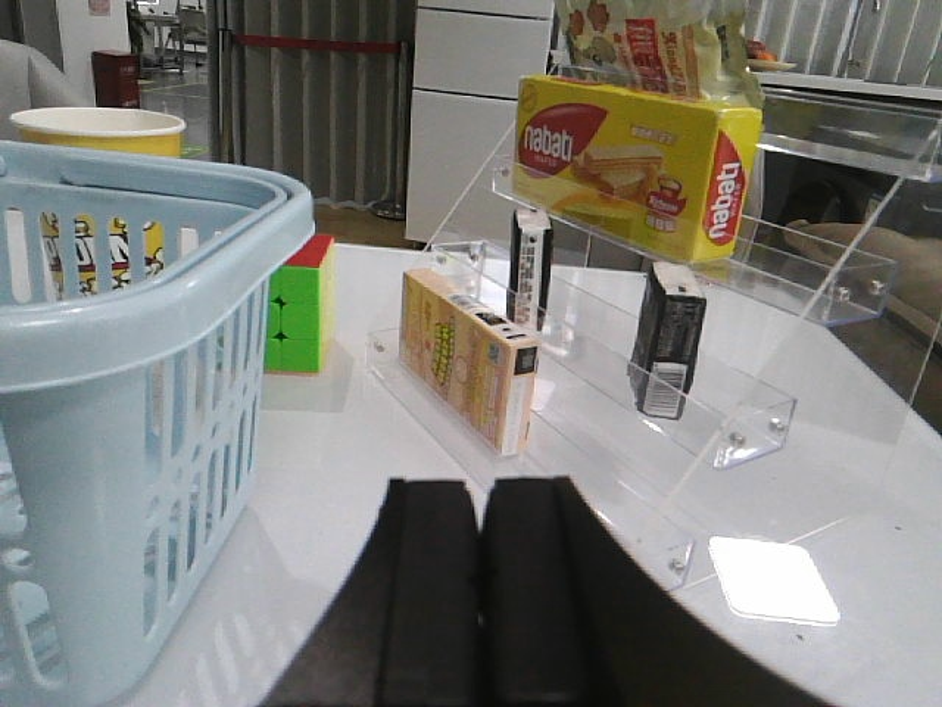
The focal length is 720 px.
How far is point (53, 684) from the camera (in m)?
0.276
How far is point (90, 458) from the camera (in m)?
0.231
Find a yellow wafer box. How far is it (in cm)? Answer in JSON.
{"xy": [642, 153], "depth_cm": 45.3}
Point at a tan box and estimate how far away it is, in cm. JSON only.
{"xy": [467, 360], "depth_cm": 49.6}
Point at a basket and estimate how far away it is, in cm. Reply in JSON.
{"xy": [131, 340], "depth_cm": 20.7}
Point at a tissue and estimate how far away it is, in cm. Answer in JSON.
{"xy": [667, 340], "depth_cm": 38.4}
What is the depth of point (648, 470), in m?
0.494
